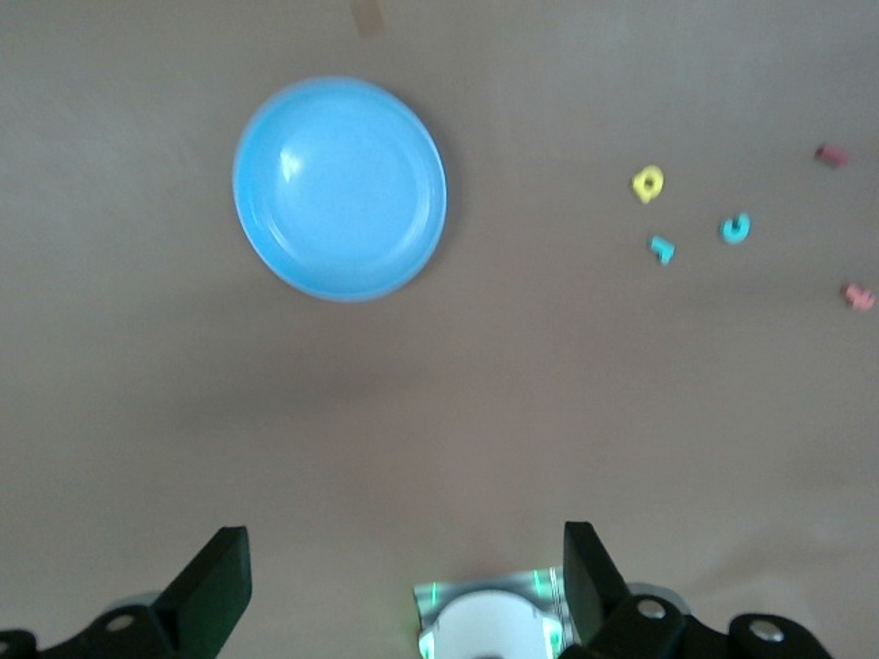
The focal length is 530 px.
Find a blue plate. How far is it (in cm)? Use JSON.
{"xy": [339, 179], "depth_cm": 50.7}
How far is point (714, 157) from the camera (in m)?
0.498
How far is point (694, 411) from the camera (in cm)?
58.7
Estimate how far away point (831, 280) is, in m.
0.536
